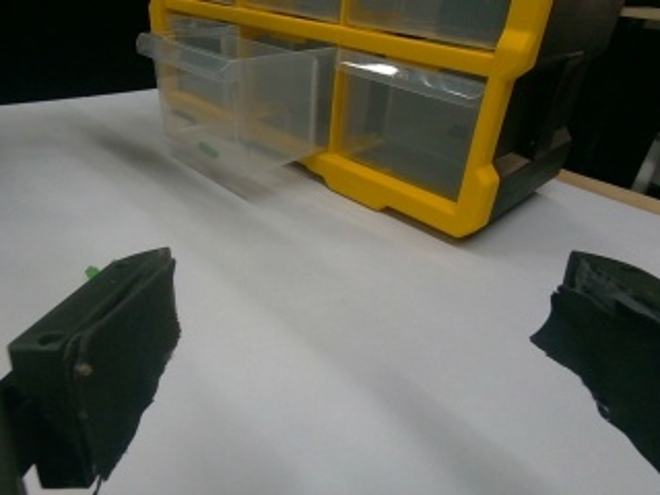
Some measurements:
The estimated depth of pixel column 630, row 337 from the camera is 8 cm.
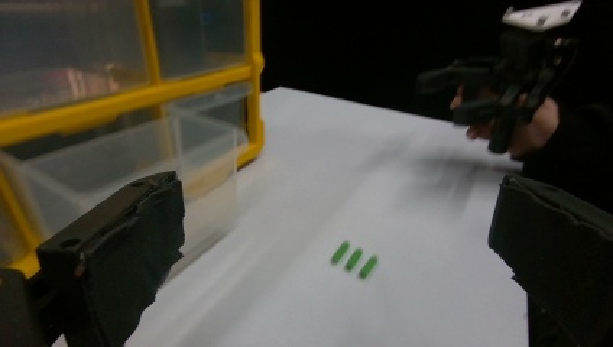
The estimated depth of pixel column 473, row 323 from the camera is 22 cm.
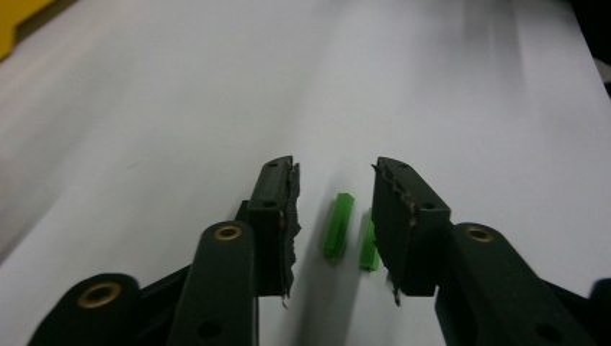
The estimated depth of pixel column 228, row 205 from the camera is 12 cm.
